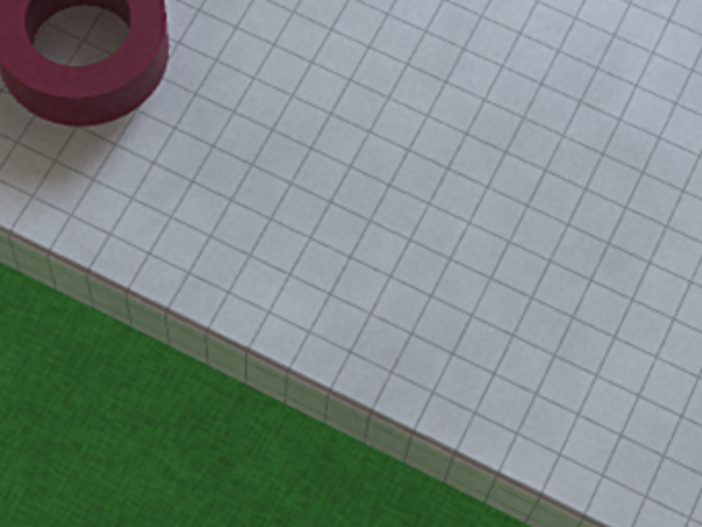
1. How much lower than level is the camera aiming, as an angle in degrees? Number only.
67
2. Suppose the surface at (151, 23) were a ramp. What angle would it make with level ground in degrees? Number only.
0
